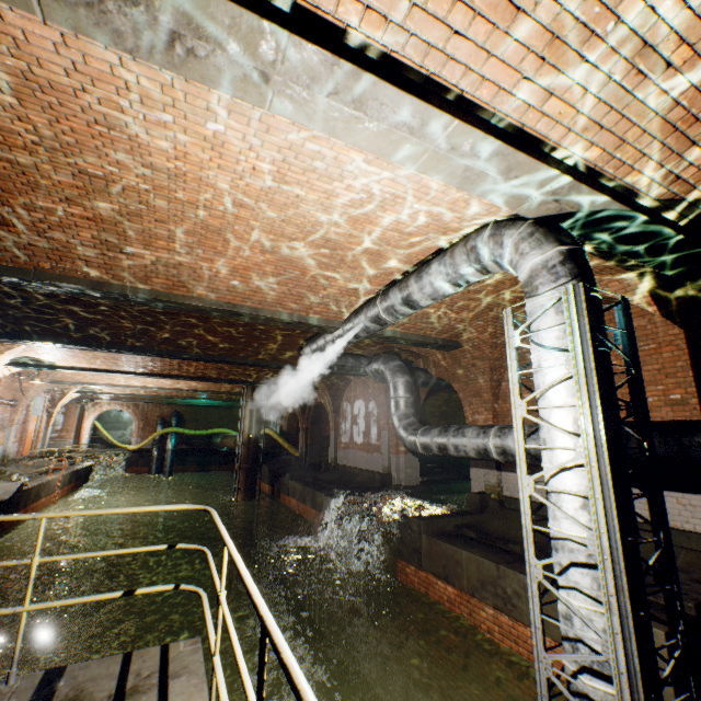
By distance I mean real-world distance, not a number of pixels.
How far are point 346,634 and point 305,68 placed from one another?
42.0ft

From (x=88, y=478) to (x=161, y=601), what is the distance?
11.2 meters

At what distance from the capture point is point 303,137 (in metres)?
2.96

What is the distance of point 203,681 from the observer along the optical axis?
9.81 ft

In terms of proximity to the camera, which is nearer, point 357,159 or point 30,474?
point 357,159

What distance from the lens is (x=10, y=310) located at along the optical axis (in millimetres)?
8016

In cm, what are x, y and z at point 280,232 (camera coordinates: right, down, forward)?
(-96, -163, 485)

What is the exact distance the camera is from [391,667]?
8.16 metres

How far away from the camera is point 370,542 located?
9.96 meters

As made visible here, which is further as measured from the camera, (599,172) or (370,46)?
(599,172)

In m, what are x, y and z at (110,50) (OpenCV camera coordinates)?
(-1.57, -1.96, 2.29)

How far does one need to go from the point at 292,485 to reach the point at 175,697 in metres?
13.5

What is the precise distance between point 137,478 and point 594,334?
33320mm

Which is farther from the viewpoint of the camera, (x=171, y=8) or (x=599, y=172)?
(x=599, y=172)

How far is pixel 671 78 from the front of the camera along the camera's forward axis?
253cm

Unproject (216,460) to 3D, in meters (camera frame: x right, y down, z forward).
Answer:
(-11.81, 9.69, 30.84)

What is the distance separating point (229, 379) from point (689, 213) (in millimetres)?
15381

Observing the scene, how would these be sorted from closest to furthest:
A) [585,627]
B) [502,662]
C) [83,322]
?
[585,627], [502,662], [83,322]

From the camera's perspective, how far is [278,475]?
63.7 ft

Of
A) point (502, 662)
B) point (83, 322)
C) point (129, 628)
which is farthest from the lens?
point (129, 628)

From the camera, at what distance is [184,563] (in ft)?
66.9

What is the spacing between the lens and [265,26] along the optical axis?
197 cm

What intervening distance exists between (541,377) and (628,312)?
977mm
